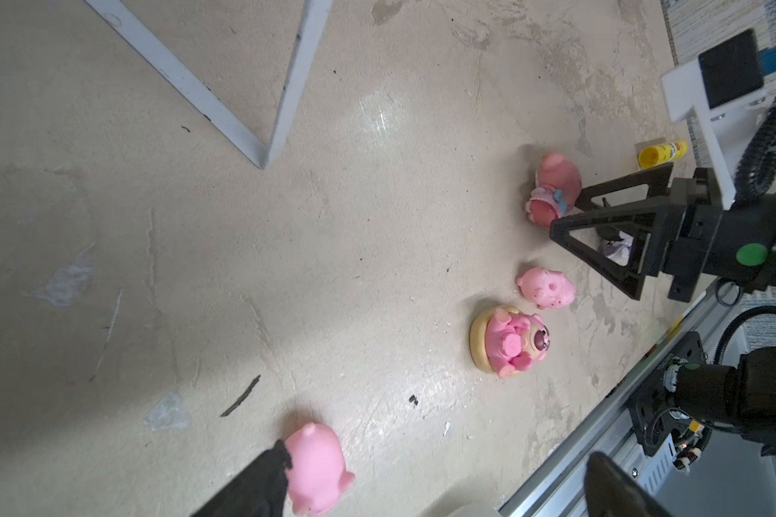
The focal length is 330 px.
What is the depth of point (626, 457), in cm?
36.7
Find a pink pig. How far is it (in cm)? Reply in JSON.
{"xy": [316, 472], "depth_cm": 17.2}
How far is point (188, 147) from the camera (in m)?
0.174
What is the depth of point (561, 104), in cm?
35.5
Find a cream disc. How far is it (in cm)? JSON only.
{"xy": [478, 340], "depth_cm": 25.4}
